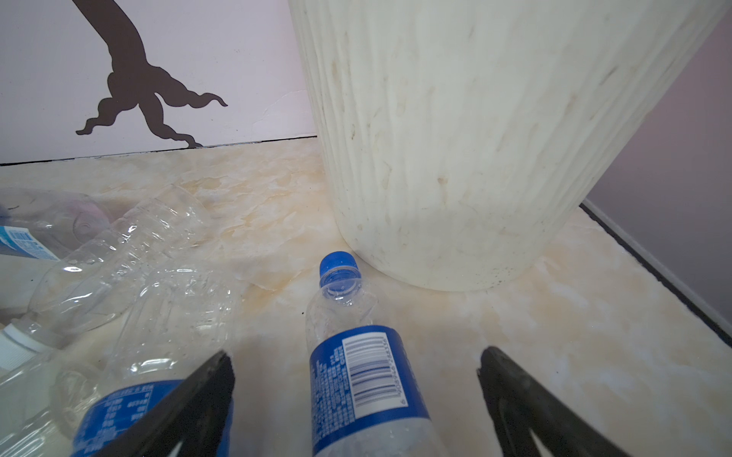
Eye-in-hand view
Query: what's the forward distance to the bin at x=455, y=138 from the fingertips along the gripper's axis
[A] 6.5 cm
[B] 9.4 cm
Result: A
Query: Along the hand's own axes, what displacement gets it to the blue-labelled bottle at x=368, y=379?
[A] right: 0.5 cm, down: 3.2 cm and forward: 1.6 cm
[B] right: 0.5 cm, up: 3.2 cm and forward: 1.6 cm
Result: A
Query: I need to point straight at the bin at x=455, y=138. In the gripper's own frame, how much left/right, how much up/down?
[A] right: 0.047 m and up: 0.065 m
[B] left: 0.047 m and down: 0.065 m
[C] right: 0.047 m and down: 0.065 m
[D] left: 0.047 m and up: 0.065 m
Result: A
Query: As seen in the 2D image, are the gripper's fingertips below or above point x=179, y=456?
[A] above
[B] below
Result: A
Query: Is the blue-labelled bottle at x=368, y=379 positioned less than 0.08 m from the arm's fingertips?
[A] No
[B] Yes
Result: B
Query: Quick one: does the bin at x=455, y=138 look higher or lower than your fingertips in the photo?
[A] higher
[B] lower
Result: A
